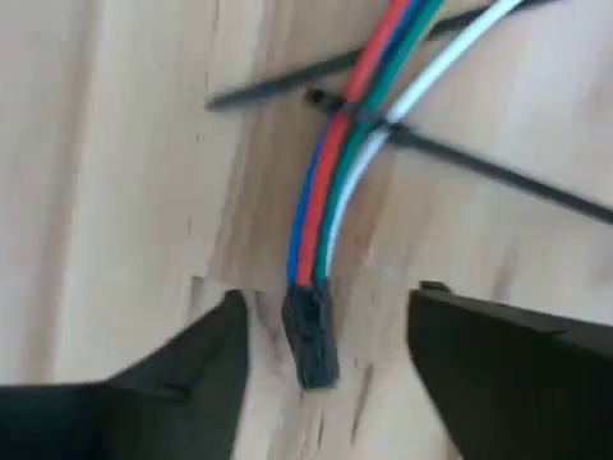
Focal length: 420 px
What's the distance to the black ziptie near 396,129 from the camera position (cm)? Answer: 13.0 cm
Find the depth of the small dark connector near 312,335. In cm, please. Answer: 14.0 cm
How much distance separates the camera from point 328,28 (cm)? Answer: 12.3 cm
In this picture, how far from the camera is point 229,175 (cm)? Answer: 13.2 cm
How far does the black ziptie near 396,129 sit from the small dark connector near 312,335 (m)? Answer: 0.072 m
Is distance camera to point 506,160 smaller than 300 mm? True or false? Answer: true
